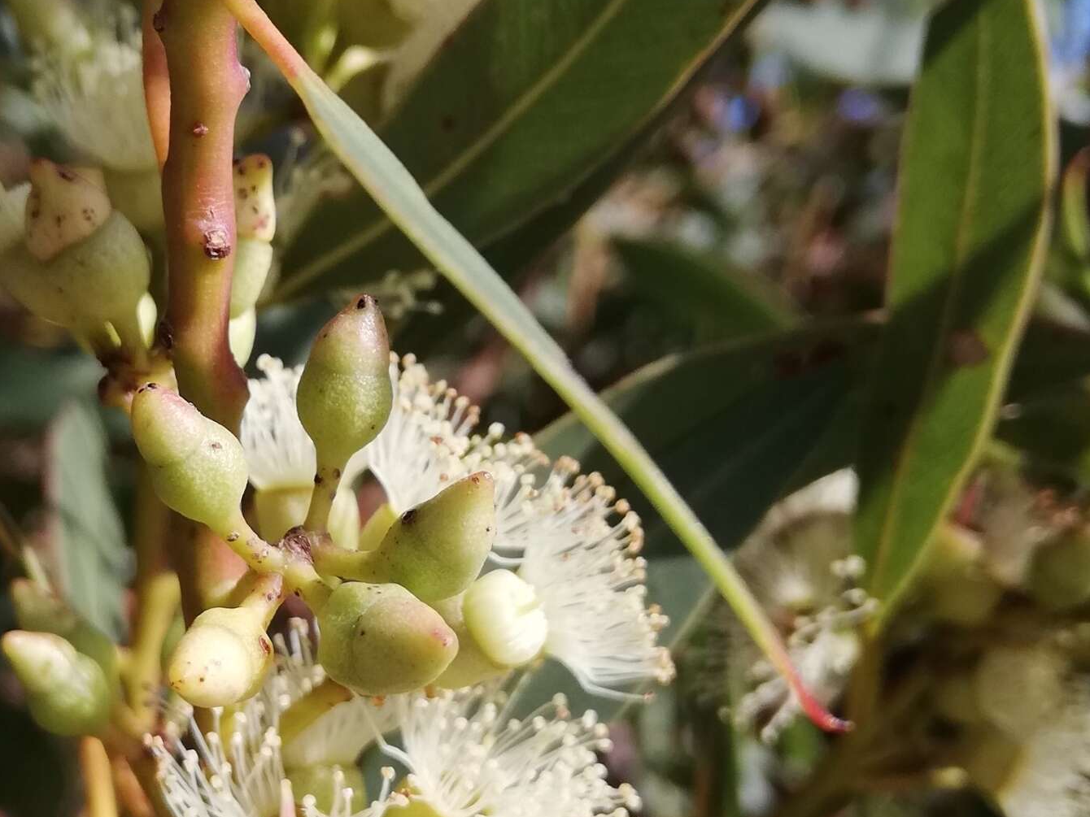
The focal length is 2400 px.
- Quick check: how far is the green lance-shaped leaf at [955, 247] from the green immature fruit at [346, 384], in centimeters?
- I'd say 7.2 cm.
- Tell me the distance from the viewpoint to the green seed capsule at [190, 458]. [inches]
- 5.9 in, roughly.
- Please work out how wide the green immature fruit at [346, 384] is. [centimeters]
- I'd estimate 0.6 cm.
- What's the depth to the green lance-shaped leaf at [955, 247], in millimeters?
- About 202 mm.
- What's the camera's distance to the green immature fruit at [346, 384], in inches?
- The green immature fruit at [346, 384] sits about 6.1 in away.
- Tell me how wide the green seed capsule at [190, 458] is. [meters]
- Around 0.006 m, I'd say.
